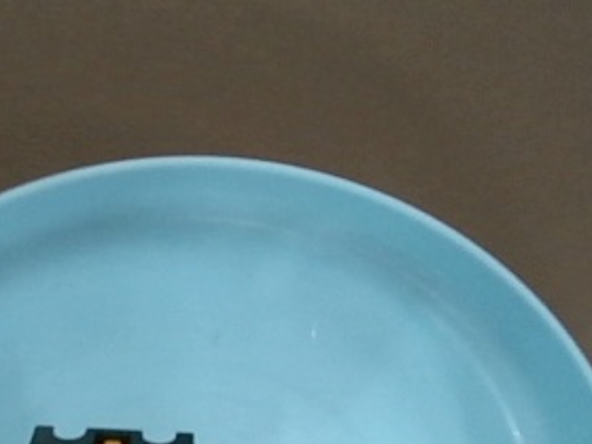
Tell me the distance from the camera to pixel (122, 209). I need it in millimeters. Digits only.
157

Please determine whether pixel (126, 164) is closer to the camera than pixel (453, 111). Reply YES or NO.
YES

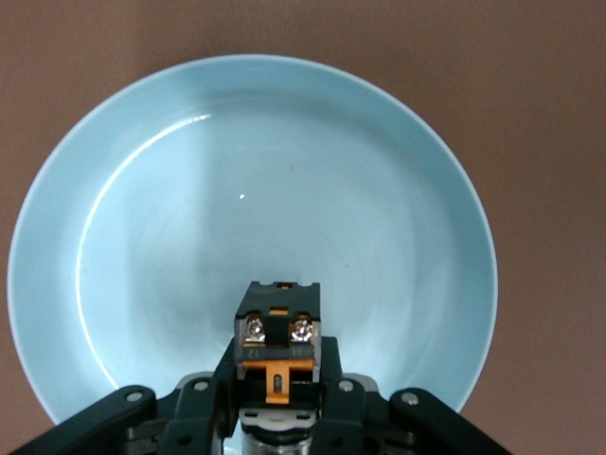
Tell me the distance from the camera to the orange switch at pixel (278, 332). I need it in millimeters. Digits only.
119

